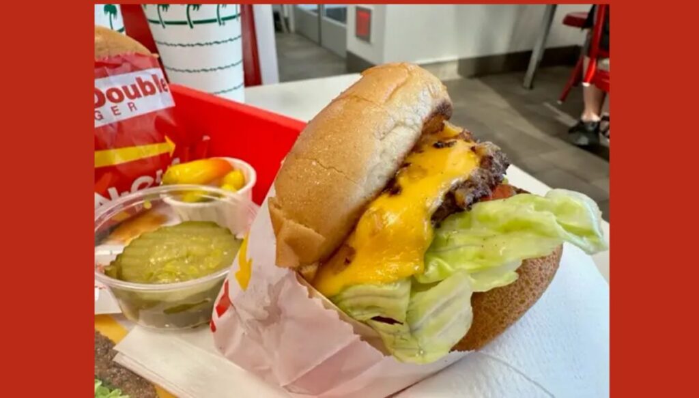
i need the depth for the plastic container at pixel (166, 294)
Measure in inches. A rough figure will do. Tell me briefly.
Close to 14 inches.
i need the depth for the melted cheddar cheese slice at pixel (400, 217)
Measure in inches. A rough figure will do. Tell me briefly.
Close to 11 inches.
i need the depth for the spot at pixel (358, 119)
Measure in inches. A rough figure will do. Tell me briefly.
Close to 12 inches.
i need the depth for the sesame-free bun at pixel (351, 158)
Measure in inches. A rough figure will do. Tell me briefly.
Close to 11 inches.
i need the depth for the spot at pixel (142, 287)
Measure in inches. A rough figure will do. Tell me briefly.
Close to 14 inches.
